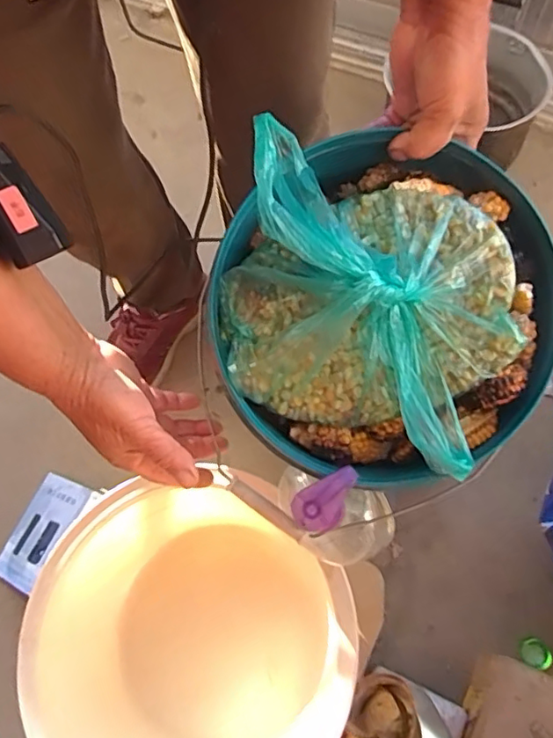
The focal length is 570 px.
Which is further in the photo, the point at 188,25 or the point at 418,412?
the point at 188,25

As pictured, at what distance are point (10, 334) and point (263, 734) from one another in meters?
0.53

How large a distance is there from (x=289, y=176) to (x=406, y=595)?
59.3 centimetres

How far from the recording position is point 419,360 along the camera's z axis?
39.8 centimetres

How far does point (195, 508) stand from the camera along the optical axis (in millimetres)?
696

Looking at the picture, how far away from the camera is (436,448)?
1.237 feet

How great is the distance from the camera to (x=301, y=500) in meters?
0.39

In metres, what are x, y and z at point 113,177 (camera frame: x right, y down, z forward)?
(-0.155, -0.184, 0.557)

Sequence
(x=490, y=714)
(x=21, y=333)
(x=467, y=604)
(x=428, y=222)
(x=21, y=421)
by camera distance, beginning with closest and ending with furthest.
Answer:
(x=21, y=333) → (x=428, y=222) → (x=490, y=714) → (x=467, y=604) → (x=21, y=421)

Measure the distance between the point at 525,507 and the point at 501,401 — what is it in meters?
0.45

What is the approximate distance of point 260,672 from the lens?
665 millimetres

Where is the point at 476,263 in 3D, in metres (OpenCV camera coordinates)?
(0.140, -0.074, 0.392)

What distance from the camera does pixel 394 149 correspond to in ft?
1.38

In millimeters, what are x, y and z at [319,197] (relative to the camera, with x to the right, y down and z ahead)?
(29, -113, 375)

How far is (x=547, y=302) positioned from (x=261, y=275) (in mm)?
210

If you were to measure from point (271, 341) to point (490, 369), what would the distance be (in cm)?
15.8

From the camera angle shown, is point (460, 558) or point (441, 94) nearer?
point (441, 94)

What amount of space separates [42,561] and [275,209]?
2.133ft

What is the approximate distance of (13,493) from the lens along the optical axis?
0.89 metres

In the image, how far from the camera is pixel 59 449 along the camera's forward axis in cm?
90.9

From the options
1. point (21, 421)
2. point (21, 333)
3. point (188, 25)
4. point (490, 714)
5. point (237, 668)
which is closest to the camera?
point (21, 333)

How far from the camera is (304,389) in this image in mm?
416
